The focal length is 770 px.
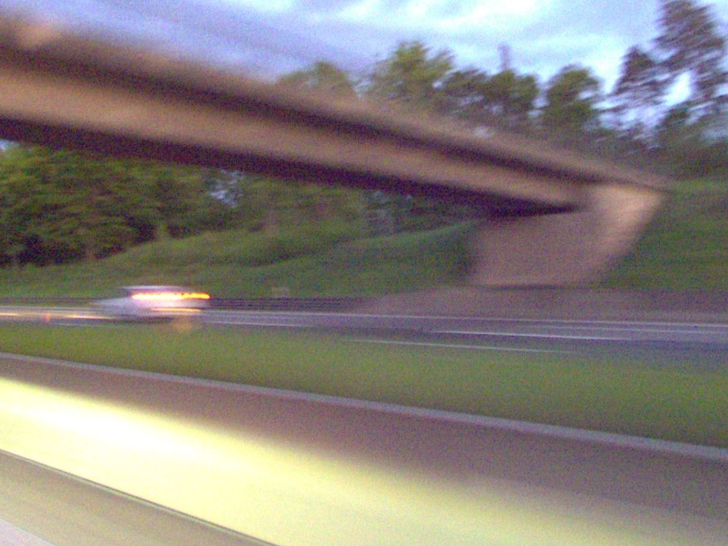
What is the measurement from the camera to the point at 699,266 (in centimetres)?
2800

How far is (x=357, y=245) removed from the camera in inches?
1978

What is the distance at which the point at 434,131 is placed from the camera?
23278 mm

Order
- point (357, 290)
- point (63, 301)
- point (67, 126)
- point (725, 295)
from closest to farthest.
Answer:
1. point (67, 126)
2. point (725, 295)
3. point (357, 290)
4. point (63, 301)

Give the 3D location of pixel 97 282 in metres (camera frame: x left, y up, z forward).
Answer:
(22.83, -0.80, 68.31)

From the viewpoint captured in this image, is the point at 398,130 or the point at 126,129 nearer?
the point at 126,129

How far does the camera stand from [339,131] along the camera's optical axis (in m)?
21.8

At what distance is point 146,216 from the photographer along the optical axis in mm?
75510

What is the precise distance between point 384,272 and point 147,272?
28.9 m

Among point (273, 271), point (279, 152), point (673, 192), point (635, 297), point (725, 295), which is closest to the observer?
point (279, 152)

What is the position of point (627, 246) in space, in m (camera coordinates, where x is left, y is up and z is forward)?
(-11.60, 1.14, 32.76)

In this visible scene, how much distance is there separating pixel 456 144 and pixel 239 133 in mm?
7328

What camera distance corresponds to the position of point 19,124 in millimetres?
16993

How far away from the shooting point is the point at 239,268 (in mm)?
54473

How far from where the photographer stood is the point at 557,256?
32350 mm

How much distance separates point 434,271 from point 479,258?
2.34 m

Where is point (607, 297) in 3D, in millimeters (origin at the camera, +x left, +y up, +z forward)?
(-9486, -938, 28988)

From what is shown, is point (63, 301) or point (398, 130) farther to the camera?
point (63, 301)

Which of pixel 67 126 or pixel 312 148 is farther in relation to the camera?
pixel 312 148

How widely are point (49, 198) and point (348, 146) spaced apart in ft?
187

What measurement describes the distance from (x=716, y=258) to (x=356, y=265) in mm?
22280

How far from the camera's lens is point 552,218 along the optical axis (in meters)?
32.6

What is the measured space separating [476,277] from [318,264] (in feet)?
47.2
